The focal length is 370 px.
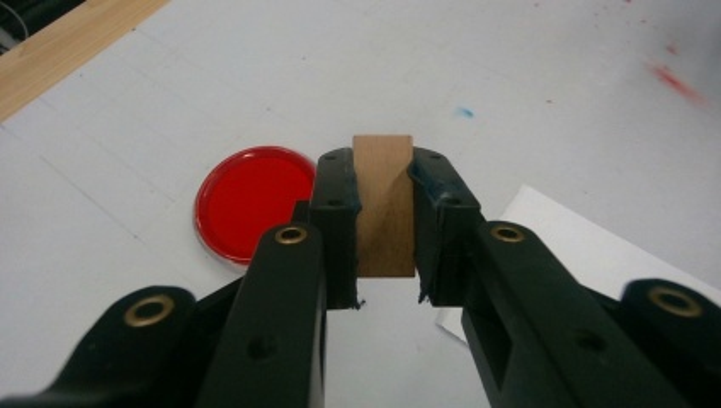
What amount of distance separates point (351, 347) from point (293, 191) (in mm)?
93

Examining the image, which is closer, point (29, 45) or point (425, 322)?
point (425, 322)

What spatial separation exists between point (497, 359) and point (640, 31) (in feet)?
1.07

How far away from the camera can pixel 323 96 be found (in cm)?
26.5

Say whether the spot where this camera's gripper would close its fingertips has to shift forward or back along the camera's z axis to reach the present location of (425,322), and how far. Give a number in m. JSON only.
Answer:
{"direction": "forward", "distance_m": 0.088}

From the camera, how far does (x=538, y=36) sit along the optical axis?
11.16 inches

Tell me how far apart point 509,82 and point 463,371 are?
197mm

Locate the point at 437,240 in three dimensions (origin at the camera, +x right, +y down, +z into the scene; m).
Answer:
(0.017, 0.008, 0.083)

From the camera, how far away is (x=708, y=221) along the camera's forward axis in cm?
21.4

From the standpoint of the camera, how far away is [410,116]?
0.26m

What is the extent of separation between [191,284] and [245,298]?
170mm

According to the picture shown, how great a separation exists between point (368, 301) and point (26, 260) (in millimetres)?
205

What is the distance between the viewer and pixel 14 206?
0.770 feet

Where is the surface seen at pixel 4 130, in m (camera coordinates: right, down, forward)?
(-0.255, -0.053, 0.262)

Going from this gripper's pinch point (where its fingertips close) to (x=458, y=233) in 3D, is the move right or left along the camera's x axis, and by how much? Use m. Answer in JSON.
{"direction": "right", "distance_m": 0.017}

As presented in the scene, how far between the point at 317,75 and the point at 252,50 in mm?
60

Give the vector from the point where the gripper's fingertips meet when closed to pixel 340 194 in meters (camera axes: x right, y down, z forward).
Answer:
(-0.009, 0.002, -0.021)

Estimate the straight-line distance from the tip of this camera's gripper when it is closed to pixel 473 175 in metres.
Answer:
0.14

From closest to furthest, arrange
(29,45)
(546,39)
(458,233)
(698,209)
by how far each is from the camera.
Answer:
(458,233)
(698,209)
(546,39)
(29,45)

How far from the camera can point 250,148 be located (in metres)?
0.23

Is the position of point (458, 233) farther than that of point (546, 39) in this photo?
No

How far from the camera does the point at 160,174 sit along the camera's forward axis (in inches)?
9.51

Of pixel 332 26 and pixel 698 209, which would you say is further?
pixel 332 26

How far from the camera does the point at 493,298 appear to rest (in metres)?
0.07

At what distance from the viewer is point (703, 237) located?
0.690ft

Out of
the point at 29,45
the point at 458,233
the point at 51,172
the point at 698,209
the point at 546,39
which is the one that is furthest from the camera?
the point at 29,45

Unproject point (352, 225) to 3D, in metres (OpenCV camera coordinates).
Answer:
(-0.002, 0.005, 0.082)
